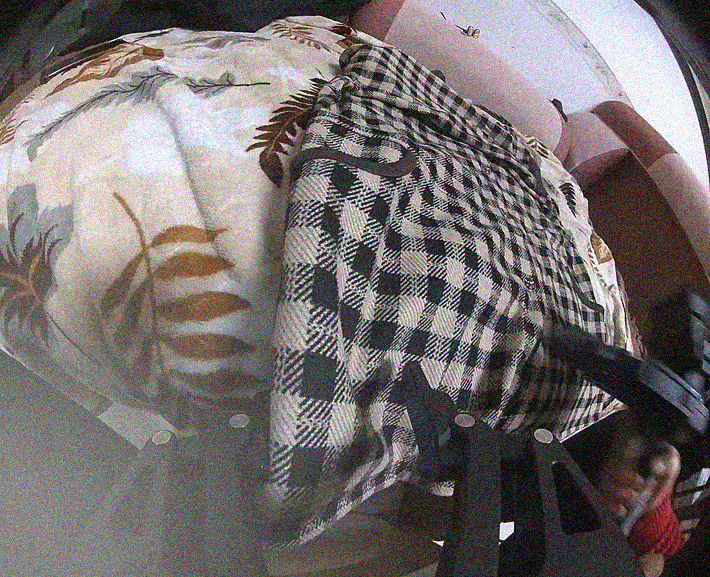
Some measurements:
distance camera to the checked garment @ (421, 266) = 5.6 inches.
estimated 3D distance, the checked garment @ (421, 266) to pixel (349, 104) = 7.1 inches.
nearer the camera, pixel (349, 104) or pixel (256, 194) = Pixel (256, 194).
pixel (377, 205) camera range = 5.3 inches.
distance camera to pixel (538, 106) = 21.2 inches.
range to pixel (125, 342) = 3.9 inches.
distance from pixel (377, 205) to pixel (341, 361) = 3.2 inches.
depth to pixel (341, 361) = 3.6 inches.
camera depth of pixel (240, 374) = 4.7 inches.
